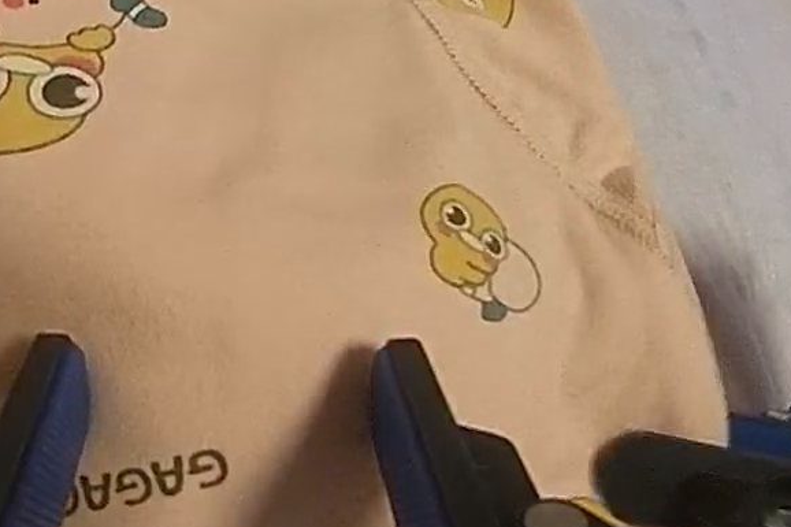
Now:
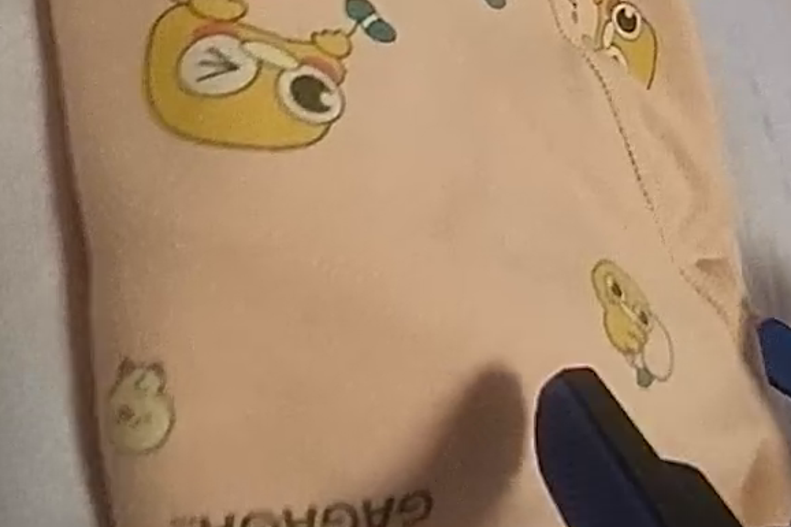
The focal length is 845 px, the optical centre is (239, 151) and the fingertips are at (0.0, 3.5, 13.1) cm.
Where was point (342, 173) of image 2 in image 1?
[98, 159]
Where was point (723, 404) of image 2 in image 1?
[611, 326]
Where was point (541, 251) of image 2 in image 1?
[349, 201]
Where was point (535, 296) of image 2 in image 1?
[338, 245]
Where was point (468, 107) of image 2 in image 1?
[270, 76]
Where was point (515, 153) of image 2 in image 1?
[329, 112]
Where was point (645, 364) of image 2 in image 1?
[494, 296]
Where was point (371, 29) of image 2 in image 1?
[139, 18]
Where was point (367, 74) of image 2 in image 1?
[131, 61]
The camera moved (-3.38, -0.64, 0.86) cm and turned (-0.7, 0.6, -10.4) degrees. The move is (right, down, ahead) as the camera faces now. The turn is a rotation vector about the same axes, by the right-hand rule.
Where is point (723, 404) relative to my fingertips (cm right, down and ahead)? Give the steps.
Same point in image 1: (611, 326)
Lens distortion: too large to triangulate
Depth by eye ≈ 16.2 cm
Right of the camera ≈ 10.9 cm
Down from the camera ≈ 5.7 cm
Offset = (right, down, depth) − fingertips = (10.9, 5.7, 16.2) − (0.0, 3.5, 13.1) = (10.9, 2.2, 3.1) cm
Between the fingers? no
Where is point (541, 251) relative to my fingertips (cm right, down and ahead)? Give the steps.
Same point in image 1: (349, 201)
Lens distortion: significant, but it mostly cancels in the depth
Without the rotation = (349, 201) rotated by (0.7, -0.6, 10.4) degrees = (330, 209)
Disparity in x = 330 − 541 = -211 px
Pixels from centre = 330 − 239 = 91 px
Depth = (focal length × move right − pixels from centre × move ahead) ÷ disparity = (845 × (-3.38) − 91 × 0.86) ÷ (-211) = (-2856.1 − 78.26) ÷ (-211) = -2934.36 ÷ (-211) = 13.9 cm
Right of the camera ≈ 5.2 cm
Down from the camera ≈ 1.7 cm
Offset = (right, down, depth) − fingertips = (5.2, 1.7, 13.9) − (0.0, 3.5, 13.1) = (5.2, -1.8, 0.8) cm
Between the fingers? no
